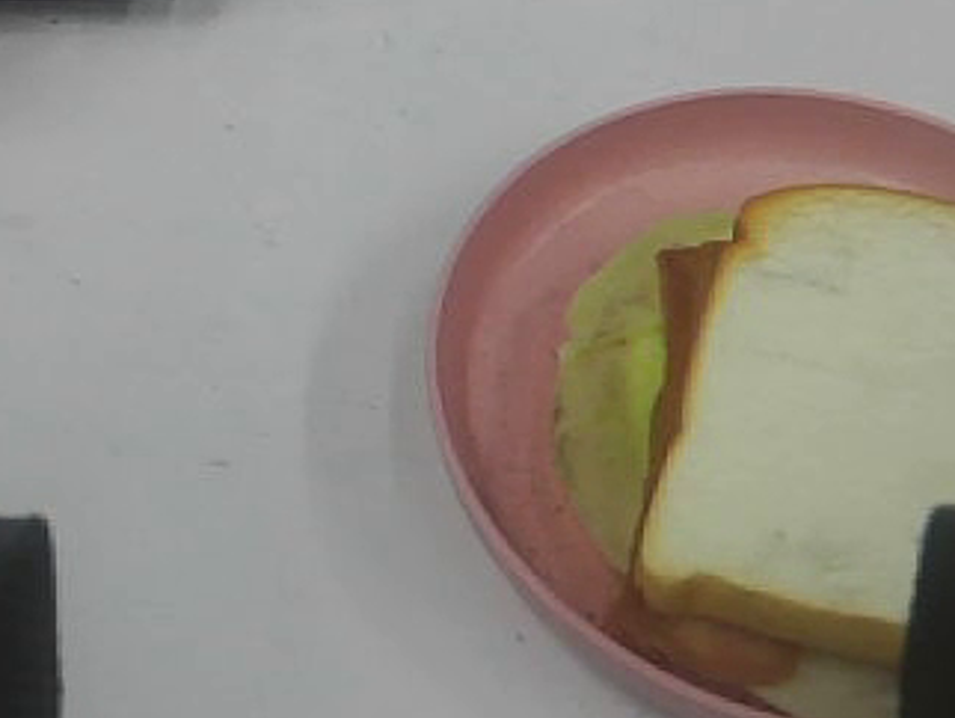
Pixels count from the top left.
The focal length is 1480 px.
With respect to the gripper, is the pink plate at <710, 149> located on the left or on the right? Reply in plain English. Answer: To bring the tool in line with the pink plate at <710, 149>, nudge it right.
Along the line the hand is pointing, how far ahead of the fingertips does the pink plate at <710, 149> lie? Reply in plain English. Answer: The axial distance from the jaws to the pink plate at <710, 149> is 0.342 metres.
